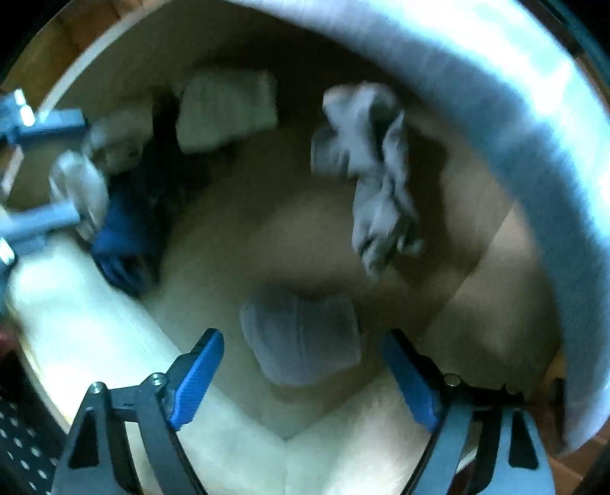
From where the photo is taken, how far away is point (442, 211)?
16.8cm

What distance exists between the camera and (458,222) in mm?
169

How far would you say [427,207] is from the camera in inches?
6.58

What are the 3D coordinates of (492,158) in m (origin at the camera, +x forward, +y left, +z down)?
(0.160, -0.189, -0.107)

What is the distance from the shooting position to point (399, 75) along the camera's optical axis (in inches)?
6.02

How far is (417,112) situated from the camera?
15.8 centimetres

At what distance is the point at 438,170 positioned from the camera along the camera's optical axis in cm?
16.4

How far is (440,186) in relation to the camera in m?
0.17

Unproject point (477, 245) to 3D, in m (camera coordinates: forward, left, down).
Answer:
(0.171, -0.159, -0.019)

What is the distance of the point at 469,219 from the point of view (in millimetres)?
168

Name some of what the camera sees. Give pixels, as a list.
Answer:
- folded grey-blue cloth (300, 338)
